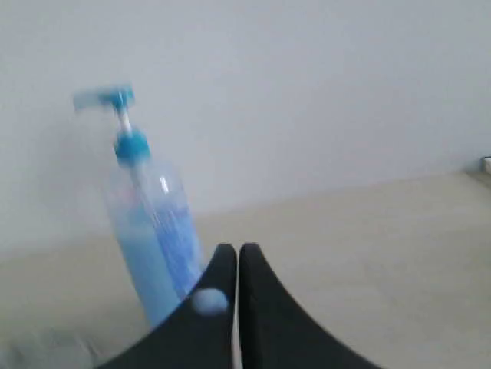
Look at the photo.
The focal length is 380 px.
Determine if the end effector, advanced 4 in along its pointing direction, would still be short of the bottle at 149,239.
Yes.
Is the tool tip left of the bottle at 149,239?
No.
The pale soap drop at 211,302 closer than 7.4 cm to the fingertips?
Yes.
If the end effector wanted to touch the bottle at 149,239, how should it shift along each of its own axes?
3.7 in to the left, 5.3 in down, 9.5 in forward.
